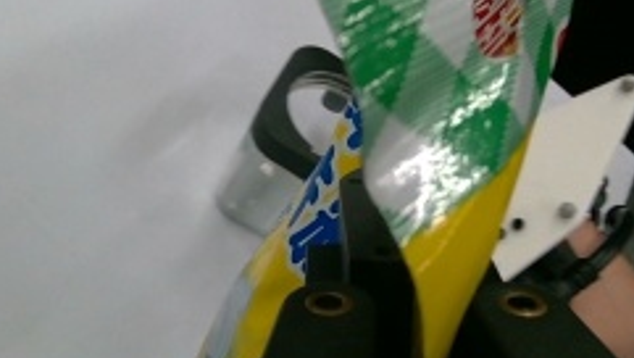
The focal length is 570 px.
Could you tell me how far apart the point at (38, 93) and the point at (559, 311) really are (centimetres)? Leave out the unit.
31

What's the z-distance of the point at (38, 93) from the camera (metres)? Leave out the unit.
0.32

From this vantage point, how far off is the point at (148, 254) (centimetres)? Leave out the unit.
30

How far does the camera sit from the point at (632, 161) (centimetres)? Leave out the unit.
52

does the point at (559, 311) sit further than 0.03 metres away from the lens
Yes.

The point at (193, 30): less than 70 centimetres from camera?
Yes.

